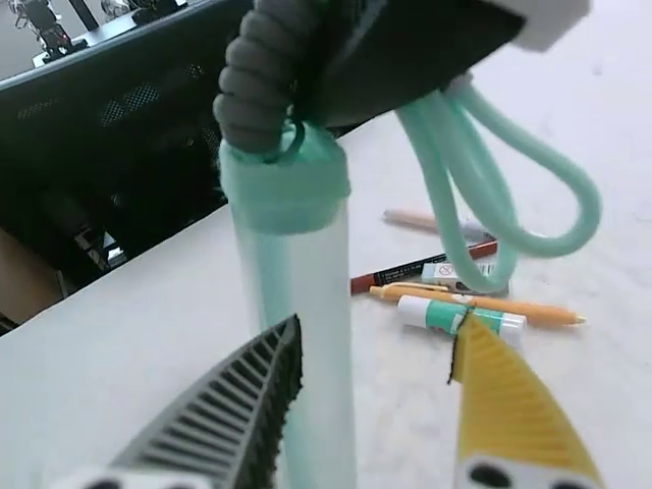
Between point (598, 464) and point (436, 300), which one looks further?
point (436, 300)

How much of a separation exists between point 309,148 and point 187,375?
0.867 ft

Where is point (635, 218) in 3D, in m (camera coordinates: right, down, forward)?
(0.214, -0.020, 0.320)

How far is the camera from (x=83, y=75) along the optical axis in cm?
47.9

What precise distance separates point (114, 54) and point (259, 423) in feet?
1.64

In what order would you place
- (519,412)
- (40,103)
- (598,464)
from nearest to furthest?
(519,412) → (598,464) → (40,103)

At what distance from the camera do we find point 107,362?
1.255 ft

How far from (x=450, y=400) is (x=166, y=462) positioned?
216mm

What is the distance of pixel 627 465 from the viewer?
0.710 feet

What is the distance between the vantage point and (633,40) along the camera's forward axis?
1.600 ft

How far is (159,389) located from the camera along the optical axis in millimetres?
343

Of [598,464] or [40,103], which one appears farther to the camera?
[40,103]

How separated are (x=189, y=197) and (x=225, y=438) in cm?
59.5

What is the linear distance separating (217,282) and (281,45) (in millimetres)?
323

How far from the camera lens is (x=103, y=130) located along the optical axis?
53.7 cm

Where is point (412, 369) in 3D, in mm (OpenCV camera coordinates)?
(54, 77, 289)

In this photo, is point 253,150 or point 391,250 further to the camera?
point 391,250

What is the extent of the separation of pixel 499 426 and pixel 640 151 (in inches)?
14.46

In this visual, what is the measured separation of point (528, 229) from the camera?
343 millimetres

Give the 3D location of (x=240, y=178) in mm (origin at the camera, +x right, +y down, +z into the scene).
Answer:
(-25, -20, 133)

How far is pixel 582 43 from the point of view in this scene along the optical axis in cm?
51.6

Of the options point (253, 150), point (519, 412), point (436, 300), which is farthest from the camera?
point (436, 300)

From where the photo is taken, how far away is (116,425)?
33.1 cm
